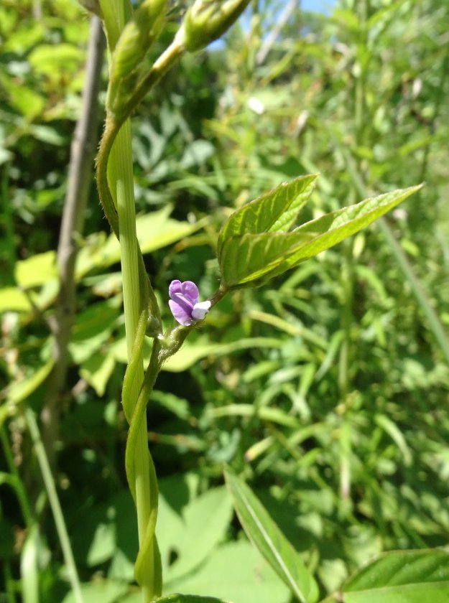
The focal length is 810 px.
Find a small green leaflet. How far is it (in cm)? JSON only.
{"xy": [289, 249], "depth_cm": 10.7}
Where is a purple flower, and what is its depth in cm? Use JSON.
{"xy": [186, 302], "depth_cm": 11.4}
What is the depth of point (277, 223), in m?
0.12
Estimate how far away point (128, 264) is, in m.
0.11
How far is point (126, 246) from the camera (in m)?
0.11
